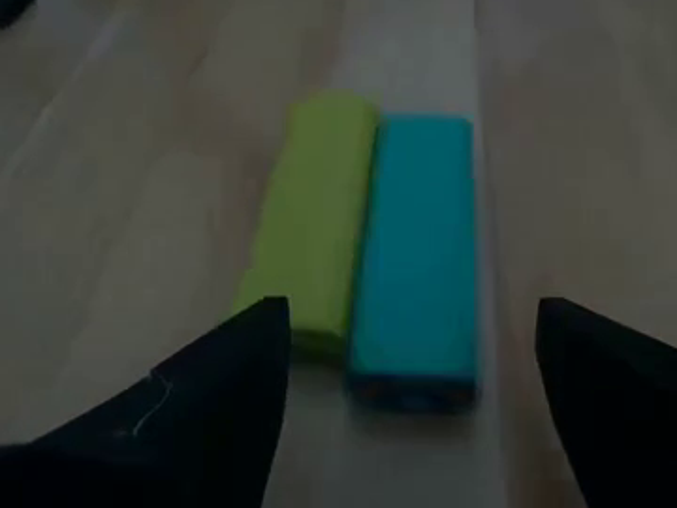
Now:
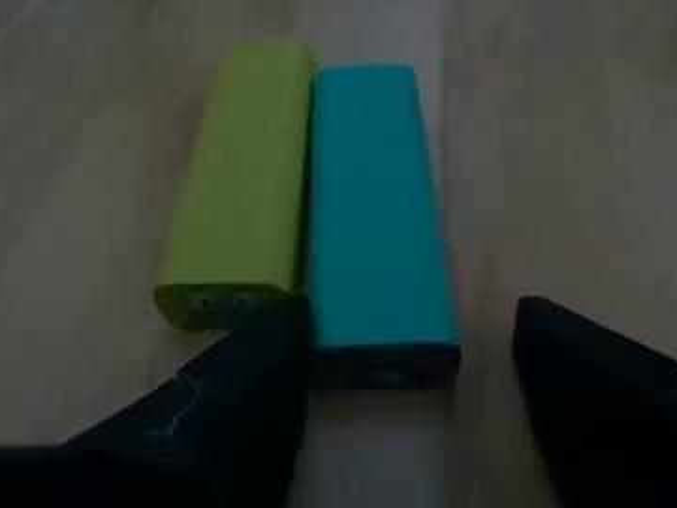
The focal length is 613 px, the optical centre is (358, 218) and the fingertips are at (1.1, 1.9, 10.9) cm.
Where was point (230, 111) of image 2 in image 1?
[302, 158]
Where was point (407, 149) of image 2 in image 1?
[464, 192]
